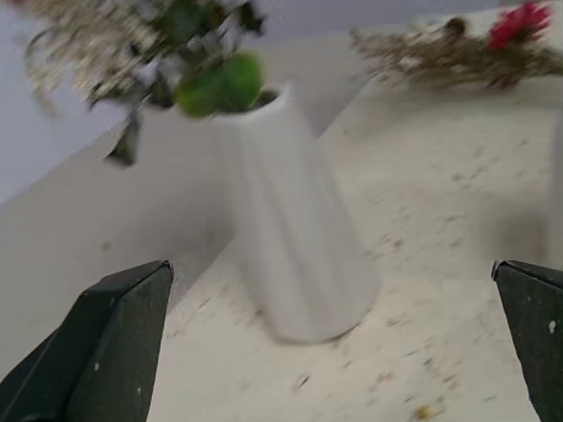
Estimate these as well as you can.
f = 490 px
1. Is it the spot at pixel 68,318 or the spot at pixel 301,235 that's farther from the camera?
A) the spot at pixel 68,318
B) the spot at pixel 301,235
B
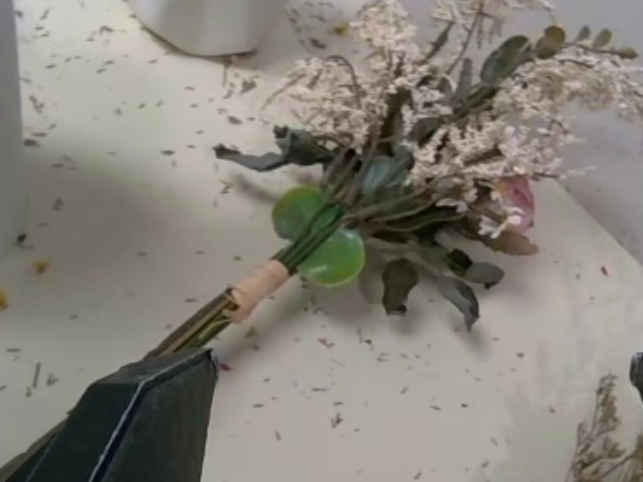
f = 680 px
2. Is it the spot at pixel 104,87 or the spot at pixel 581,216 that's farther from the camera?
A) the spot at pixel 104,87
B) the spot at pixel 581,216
B
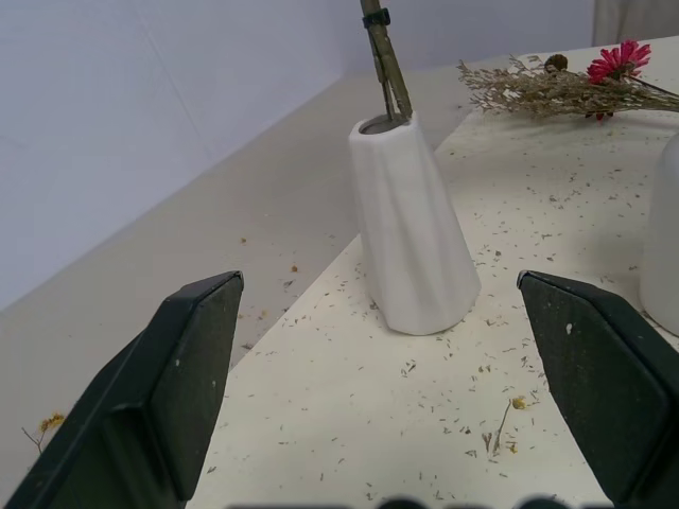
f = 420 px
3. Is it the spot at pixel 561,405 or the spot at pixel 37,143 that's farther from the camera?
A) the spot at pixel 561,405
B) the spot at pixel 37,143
B
